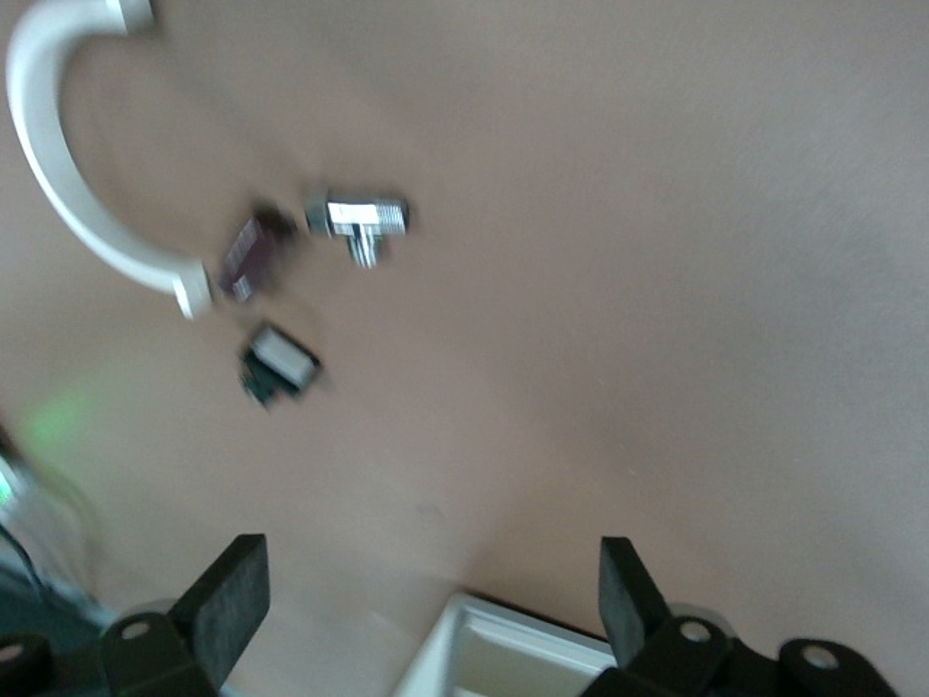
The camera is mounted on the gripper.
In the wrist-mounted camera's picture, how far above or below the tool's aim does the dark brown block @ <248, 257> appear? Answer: 11 centimetres up
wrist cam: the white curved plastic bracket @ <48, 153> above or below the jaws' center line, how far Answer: 17 centimetres up
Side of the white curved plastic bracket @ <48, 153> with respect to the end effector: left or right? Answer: Left
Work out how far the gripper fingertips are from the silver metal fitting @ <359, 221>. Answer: 21 centimetres
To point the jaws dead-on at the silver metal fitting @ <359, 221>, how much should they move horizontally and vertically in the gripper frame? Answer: 5 centimetres left / 12 centimetres up
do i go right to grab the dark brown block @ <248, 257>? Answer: Nope
